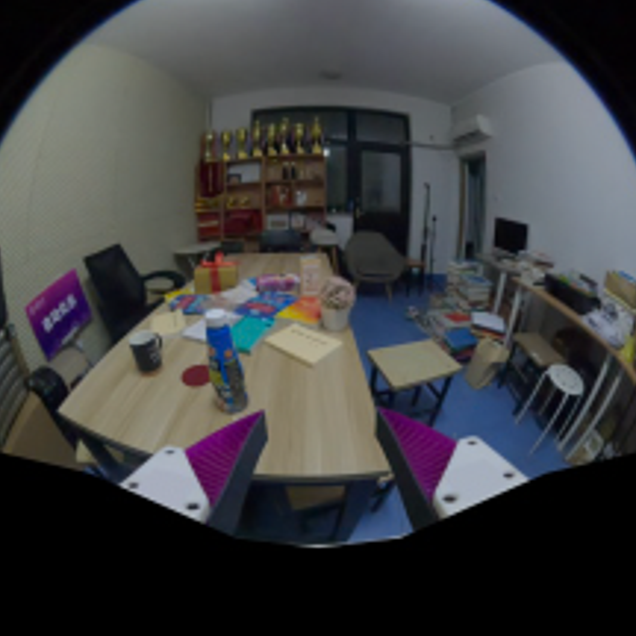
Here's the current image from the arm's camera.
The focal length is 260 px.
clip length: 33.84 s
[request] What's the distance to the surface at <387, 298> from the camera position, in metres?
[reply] 3.214
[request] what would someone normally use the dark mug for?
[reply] it's for drinking things like coffee or tea.
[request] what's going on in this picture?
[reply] a gripper with purple-lined fingers faces a cluttered wooden table in a room with shelves of trophies, chairs and piles of books.
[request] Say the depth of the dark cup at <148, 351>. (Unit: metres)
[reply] 0.549
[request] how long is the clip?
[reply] 33.84 s
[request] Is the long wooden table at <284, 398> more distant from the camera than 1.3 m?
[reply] no
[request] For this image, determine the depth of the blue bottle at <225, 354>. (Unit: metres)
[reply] 0.445
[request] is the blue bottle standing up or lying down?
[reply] standing upright
